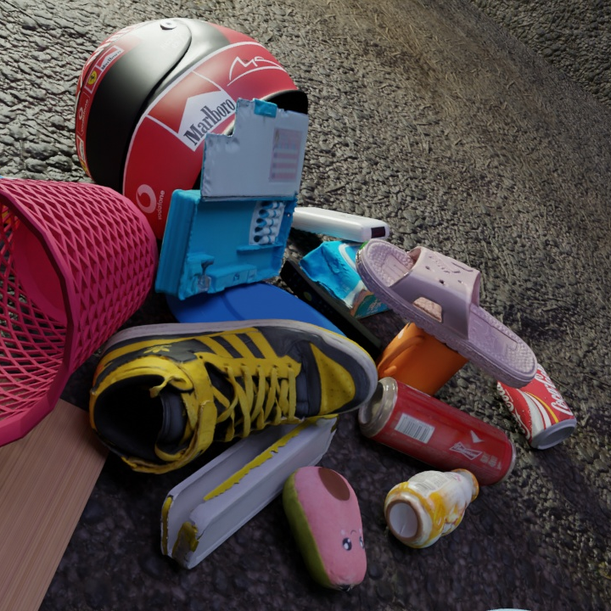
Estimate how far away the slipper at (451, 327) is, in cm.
84.0
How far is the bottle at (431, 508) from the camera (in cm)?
75.6
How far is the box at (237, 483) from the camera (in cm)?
66.0
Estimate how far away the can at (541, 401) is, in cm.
97.7
